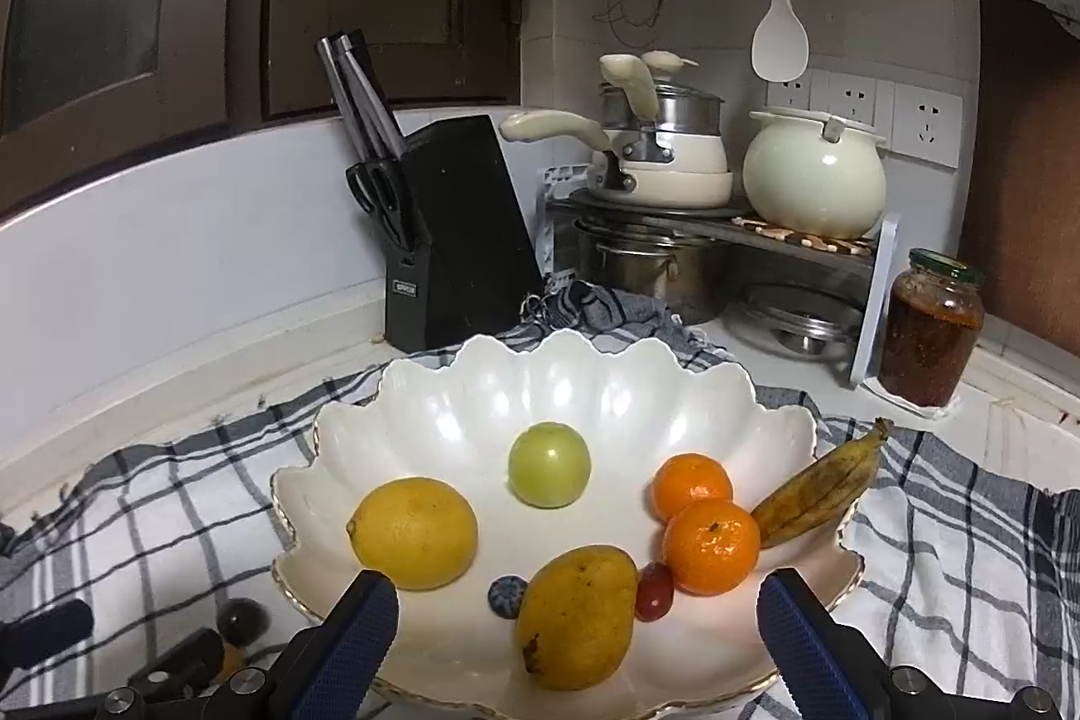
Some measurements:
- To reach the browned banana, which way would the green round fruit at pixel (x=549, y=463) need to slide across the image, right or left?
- right
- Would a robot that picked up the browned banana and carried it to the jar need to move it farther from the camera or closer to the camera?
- farther
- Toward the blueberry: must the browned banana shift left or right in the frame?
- left
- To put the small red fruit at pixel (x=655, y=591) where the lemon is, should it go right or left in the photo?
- left
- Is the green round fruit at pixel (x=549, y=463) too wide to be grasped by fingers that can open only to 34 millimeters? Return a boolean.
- true
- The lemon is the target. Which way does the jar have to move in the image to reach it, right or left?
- left
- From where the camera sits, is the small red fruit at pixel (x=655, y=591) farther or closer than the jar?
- closer
